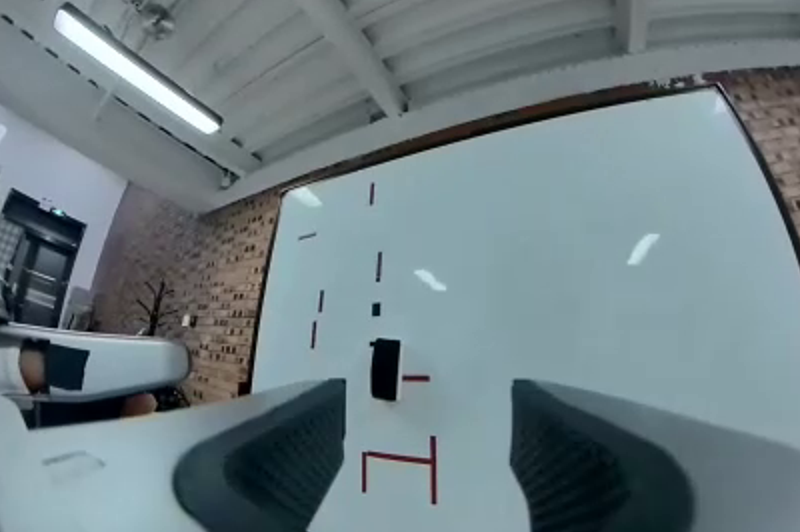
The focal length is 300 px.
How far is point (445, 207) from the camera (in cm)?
63.3
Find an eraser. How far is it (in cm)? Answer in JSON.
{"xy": [385, 369], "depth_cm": 52.0}
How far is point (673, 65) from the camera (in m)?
1.27
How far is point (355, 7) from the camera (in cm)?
143.8
